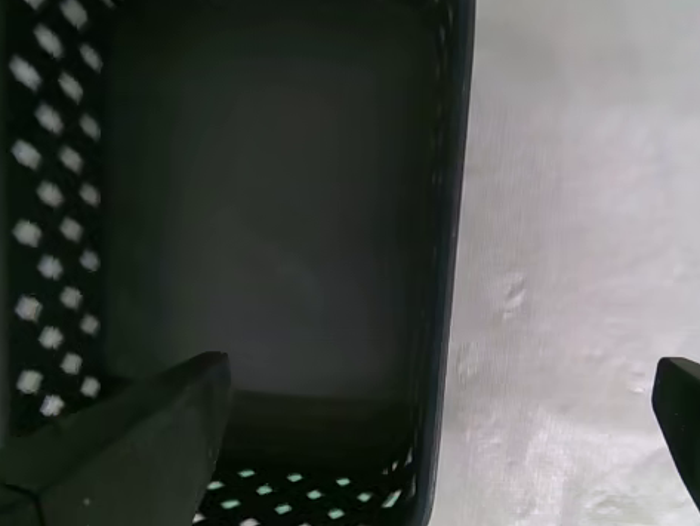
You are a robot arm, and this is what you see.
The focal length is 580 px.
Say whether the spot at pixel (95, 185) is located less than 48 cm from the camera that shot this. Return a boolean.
True
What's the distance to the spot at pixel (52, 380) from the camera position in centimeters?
20.3
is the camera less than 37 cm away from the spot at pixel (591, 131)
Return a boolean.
True
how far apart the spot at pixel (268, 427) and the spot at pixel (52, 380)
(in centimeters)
7.8
